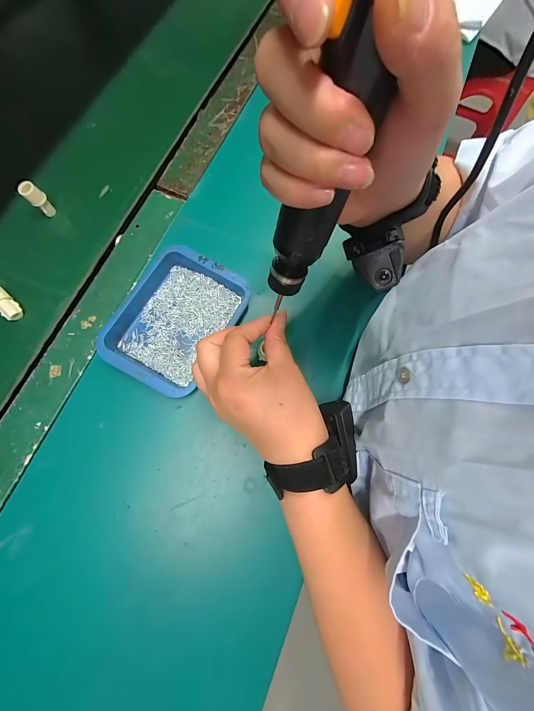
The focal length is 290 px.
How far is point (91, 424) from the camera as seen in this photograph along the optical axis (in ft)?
1.01

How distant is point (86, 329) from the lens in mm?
330

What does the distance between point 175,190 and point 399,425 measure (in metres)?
0.40

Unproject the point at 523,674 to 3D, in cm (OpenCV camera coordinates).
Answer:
(11.4, 14.3, 12.8)

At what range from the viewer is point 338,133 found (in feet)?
0.37

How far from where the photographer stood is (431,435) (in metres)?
0.17

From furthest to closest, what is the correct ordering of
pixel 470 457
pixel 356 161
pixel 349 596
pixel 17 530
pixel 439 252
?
pixel 17 530 → pixel 439 252 → pixel 349 596 → pixel 470 457 → pixel 356 161

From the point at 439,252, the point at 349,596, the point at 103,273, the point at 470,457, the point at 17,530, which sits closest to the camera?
the point at 470,457

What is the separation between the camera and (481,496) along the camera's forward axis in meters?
0.14

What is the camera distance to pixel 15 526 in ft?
0.92

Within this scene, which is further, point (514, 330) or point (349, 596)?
point (349, 596)

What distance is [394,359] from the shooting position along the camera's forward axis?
8.70 inches

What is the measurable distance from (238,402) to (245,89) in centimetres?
50.1

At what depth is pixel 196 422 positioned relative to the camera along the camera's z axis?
31.9 cm

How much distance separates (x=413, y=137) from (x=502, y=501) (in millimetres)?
170

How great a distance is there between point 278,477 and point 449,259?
0.693ft

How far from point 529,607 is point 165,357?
32.2 cm

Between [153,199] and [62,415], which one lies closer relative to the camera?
[62,415]

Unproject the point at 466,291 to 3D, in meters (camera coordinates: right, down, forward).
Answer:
(0.133, -0.043, 0.191)

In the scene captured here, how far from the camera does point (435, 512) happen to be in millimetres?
153

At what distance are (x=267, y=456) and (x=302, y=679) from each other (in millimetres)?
1605

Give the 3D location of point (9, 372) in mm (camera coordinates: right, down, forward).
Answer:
(-290, 19, 322)

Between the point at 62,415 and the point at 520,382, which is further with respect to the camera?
the point at 62,415
